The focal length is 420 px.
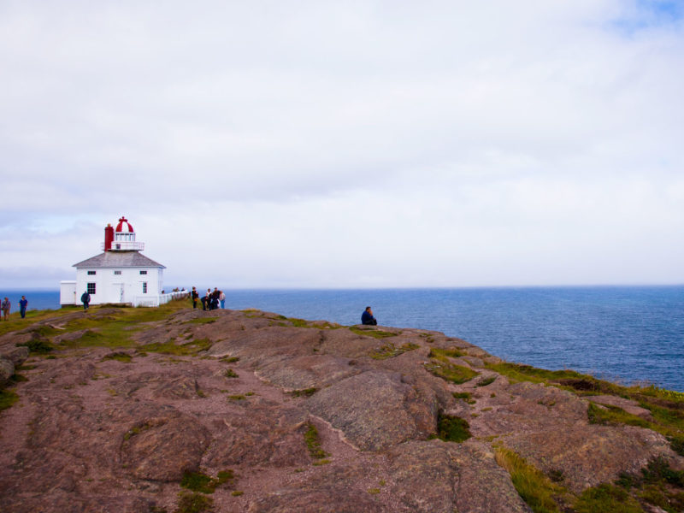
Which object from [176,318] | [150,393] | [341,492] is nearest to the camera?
[341,492]

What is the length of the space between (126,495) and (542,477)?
11.8 metres

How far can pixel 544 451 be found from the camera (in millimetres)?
13773

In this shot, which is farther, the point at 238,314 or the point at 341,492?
the point at 238,314

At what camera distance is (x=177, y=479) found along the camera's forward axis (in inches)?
496

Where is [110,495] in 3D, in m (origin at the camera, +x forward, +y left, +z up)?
(11.36, 6.19, -6.39)

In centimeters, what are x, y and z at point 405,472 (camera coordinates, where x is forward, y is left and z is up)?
(1223, -183, -622)

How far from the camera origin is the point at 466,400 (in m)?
20.0

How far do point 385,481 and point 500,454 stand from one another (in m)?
3.87

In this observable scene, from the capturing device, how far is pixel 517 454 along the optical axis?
13.7 m

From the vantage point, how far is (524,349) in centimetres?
6456

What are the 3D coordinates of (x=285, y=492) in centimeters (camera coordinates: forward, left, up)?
(1124, 150, -623)

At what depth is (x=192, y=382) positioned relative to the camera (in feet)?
68.9

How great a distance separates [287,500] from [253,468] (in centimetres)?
319

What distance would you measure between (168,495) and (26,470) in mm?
4282

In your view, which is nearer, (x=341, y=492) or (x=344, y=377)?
(x=341, y=492)

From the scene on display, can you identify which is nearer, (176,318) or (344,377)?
(344,377)

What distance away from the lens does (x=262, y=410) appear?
17.0 metres

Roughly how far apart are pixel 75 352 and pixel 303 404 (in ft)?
60.7

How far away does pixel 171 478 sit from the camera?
1259 cm

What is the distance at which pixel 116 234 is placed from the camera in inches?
2687

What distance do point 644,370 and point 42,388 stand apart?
56490 millimetres

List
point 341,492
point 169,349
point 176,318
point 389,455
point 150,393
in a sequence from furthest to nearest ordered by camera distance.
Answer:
point 176,318 > point 169,349 > point 150,393 > point 389,455 > point 341,492
